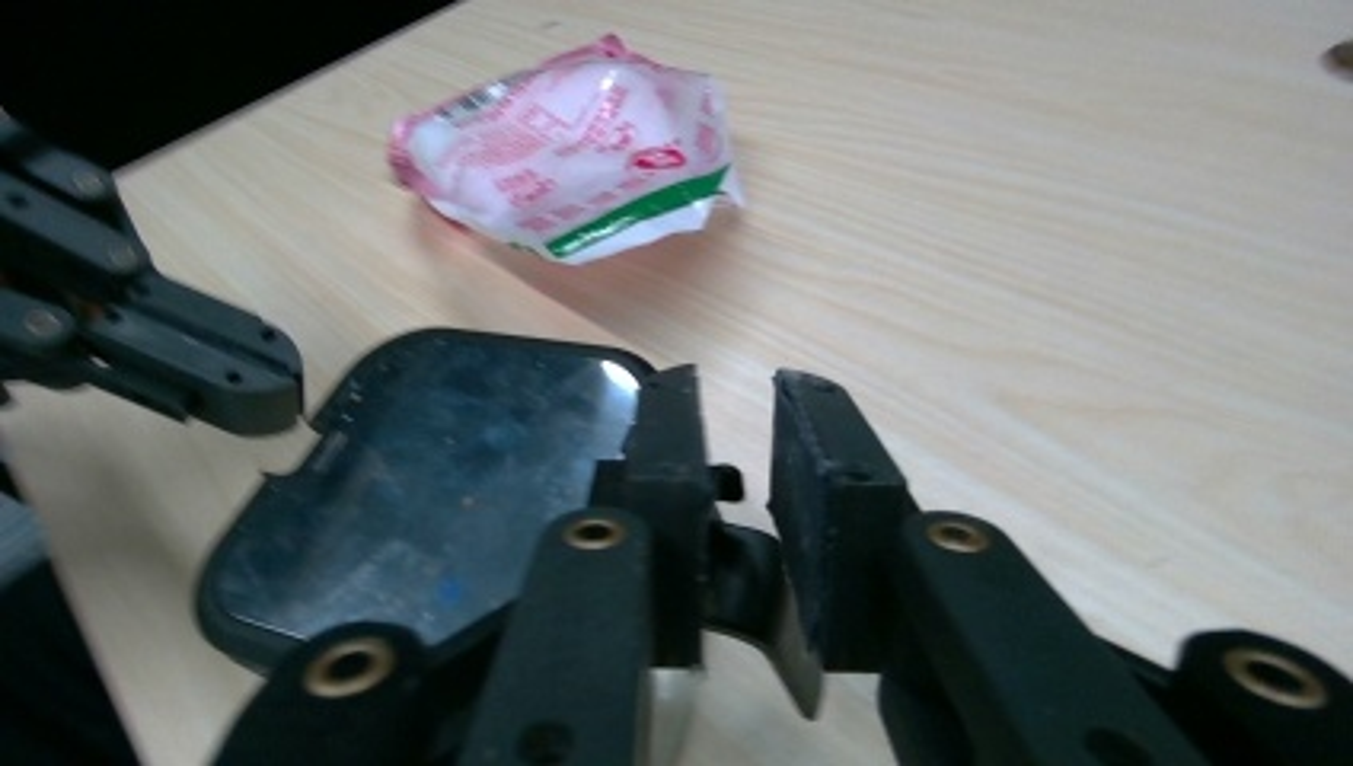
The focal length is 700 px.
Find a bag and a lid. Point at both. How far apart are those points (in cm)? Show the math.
Bag: at (566, 145), depth ≈ 30.3 cm
Lid: at (432, 480), depth ≈ 13.1 cm
Offset across the image ≈ 12.2 cm
Depth offset = 30.3 - 13.1 = 17.2 cm
Distance = sqrt(offset across the image^2 + depth offset^2) = sqrt(12.2^2 + 17.2^2) = 21.1 cm
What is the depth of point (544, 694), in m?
0.05
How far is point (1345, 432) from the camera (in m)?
0.20
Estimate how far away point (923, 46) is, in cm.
38.5
